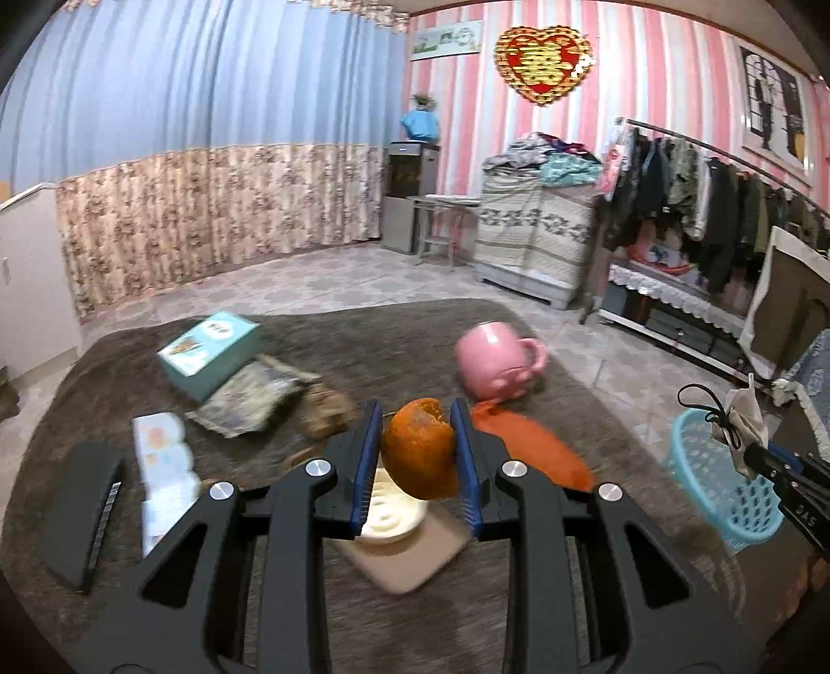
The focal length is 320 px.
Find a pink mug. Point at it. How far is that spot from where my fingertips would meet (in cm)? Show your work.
Where the fingertips would meet: at (414, 413), depth ≈ 13.1 cm
Pink mug: at (497, 368), depth ≈ 31.6 cm
Ahead = object depth - fingertip depth = 31.6 - 13.1 = 18.5 cm
Right of the fingertips ≈ 8.3 cm
Down from the fingertips ≈ 0.4 cm
Distance = sqrt(ahead^2 + right^2 + down^2) = sqrt(18.5^2 + 8.3^2 + 0.4^2) = 20.3 cm
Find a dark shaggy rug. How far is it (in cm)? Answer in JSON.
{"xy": [390, 354], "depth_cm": 39.8}
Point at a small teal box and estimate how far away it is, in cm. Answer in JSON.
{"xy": [208, 354], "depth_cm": 29.0}
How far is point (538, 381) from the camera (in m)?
0.368
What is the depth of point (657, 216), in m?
1.335
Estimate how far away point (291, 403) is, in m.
0.311
